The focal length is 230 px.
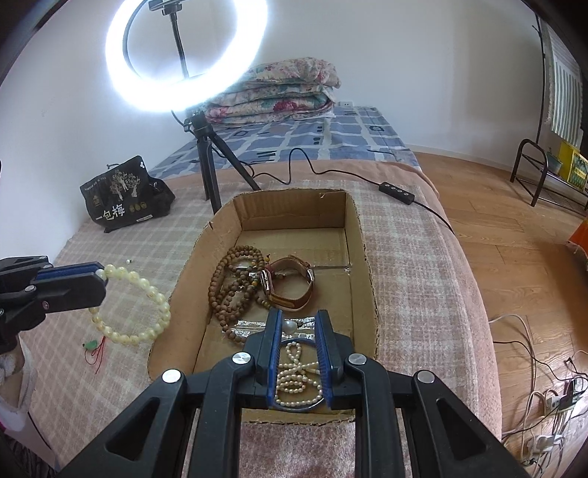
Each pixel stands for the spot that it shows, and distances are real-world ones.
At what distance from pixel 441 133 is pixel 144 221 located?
69.91 inches

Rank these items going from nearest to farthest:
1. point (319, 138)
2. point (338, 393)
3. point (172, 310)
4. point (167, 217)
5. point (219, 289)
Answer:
point (338, 393) < point (172, 310) < point (219, 289) < point (167, 217) < point (319, 138)

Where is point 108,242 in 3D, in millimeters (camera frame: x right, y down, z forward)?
(-433, -2, 405)

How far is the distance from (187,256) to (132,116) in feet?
2.678

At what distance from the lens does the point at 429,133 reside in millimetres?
1296

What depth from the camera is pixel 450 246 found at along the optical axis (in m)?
0.276

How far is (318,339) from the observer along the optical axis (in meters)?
0.096

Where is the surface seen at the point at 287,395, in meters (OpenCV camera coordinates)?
(-0.006, 0.131, 0.161)

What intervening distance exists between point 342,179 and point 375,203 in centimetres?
10.7

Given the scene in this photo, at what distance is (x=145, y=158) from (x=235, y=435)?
3.494 feet

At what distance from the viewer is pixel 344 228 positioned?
31.6 centimetres

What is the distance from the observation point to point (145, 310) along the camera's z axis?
0.252 m

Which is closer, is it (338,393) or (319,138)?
(338,393)

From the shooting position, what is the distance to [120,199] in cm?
40.5

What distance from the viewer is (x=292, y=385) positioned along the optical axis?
0.165m

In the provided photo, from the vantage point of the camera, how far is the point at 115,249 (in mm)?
375

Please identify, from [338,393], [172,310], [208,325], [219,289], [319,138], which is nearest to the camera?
[338,393]

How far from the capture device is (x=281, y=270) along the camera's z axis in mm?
264

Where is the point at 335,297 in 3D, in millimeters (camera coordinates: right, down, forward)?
(45, 62, 236)

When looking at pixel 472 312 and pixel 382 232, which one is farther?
pixel 382 232

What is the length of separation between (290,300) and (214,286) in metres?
0.093

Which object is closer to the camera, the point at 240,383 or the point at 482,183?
the point at 240,383

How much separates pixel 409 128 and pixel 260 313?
1.627m
